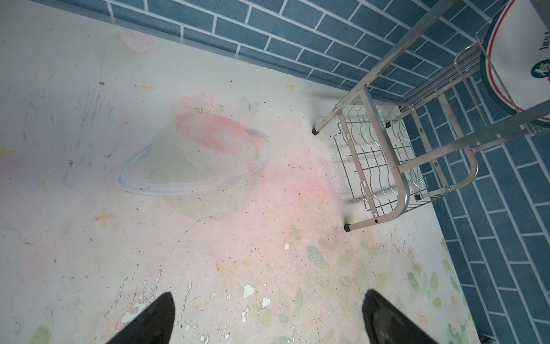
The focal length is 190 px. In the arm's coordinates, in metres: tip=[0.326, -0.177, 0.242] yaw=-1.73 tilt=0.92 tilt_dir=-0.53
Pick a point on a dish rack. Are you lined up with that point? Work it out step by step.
Dish rack: at (383, 148)
Spot straight below the gripper: (204, 273)
Offset right in the picture ≈ 0.243 m
Offset up in the picture ≈ 0.177 m
Picture right, in the arm's axes = (cos(yaw), sin(yaw)) = (cos(-1.73), sin(-1.73)) = (-0.159, -0.987)
Picture up, in the arm's axes = (-sin(yaw), cos(yaw)) = (0.987, -0.159)
Move = offset right * picture right + offset up * picture up = 0.243 * (-0.159, -0.987) + 0.177 * (0.987, -0.159) = (0.136, -0.268) m
Target = tip + move = (0.326, -0.177) + (0.136, -0.268) = (0.462, -0.445) m
Distance to move = sqrt(0.136^2 + (-0.268)^2) = 0.301 m
Lined up (within 0.02 m)? 0.301 >= 0.02, so no
